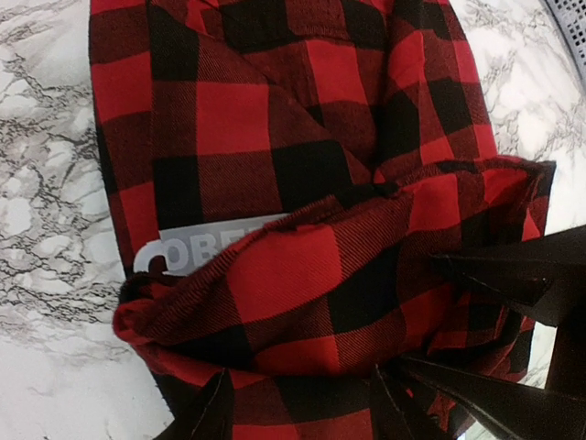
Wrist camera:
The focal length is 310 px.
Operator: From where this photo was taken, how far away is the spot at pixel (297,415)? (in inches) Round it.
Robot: 5 in
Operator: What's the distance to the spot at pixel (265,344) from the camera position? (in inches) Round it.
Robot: 5 in
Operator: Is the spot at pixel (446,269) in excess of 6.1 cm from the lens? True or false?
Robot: True
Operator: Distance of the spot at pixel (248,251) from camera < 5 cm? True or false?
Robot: False
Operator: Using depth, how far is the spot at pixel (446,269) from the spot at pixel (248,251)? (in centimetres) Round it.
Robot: 10 cm
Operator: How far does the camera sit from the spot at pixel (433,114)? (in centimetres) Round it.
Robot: 18 cm
